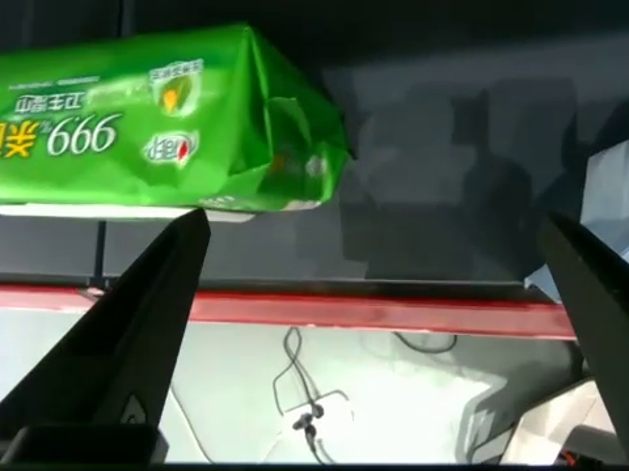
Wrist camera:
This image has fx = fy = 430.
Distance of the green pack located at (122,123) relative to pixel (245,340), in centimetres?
111.5 cm
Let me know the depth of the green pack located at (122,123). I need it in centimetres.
17.6 cm
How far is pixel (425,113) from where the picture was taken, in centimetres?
23.7 cm
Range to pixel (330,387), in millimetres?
1177 mm
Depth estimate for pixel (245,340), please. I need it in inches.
48.4 in
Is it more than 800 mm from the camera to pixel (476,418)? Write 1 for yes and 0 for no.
1
